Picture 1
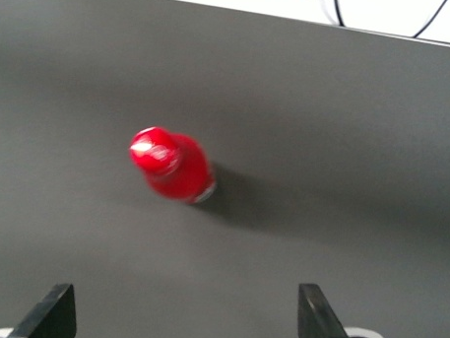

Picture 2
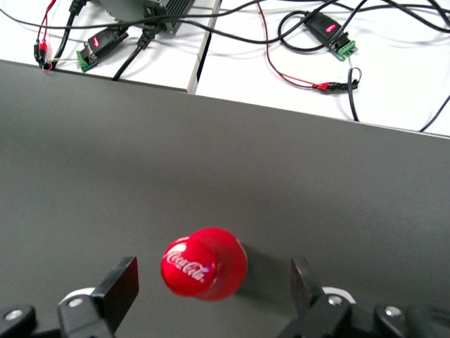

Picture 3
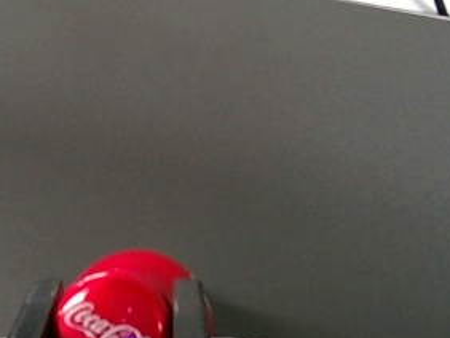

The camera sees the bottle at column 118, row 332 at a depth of 14.1 centimetres.
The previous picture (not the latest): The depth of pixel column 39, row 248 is 32.0 centimetres.
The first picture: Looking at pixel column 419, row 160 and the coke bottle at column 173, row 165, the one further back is pixel column 419, row 160.
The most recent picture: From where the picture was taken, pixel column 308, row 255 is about 33.1 centimetres away.
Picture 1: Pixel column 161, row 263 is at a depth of 40.1 centimetres.
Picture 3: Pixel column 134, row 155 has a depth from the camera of 33.9 centimetres.
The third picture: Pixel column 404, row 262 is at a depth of 33.3 centimetres.
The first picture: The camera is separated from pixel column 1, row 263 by 40.5 centimetres.
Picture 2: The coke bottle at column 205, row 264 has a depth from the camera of 12.9 centimetres.
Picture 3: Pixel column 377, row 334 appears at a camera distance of 32.5 centimetres.
